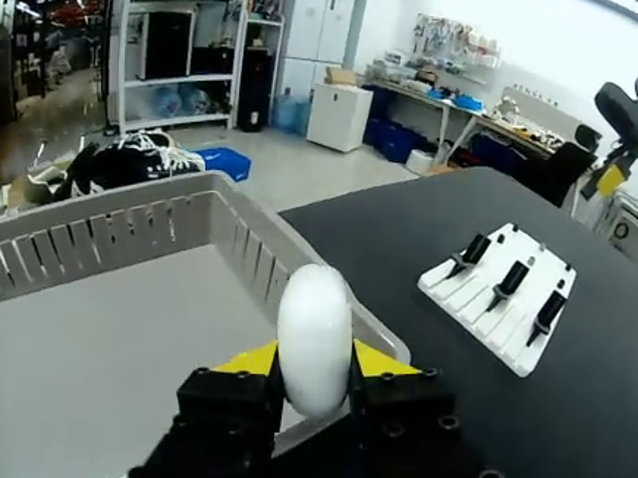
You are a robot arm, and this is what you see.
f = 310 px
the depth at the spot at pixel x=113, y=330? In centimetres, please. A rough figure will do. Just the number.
20
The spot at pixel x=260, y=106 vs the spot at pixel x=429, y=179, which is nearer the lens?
spot at pixel x=429, y=179
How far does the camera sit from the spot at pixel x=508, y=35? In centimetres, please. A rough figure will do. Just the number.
227
